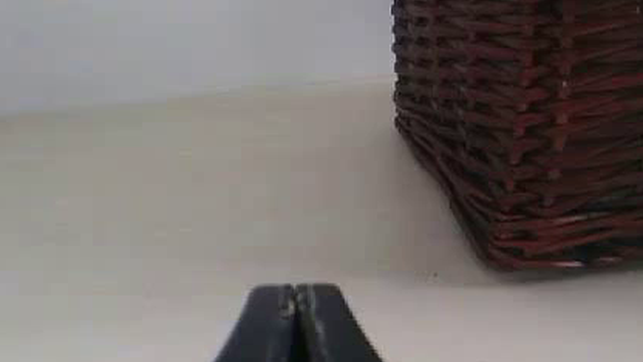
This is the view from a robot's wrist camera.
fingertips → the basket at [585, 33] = 28.9 centimeters
